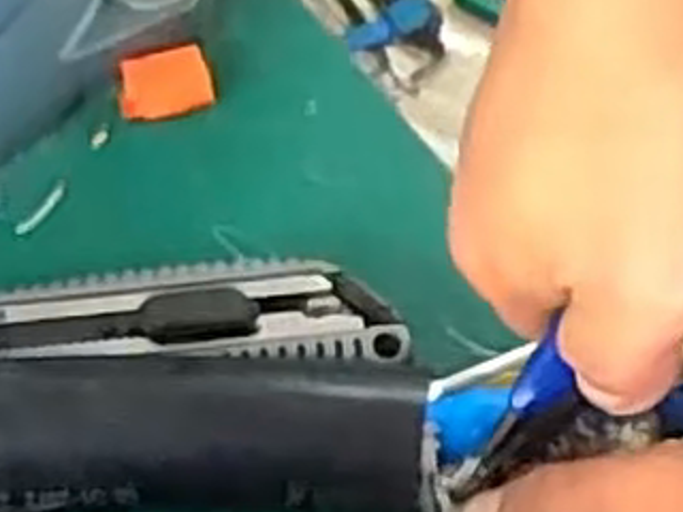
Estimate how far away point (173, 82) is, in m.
0.458
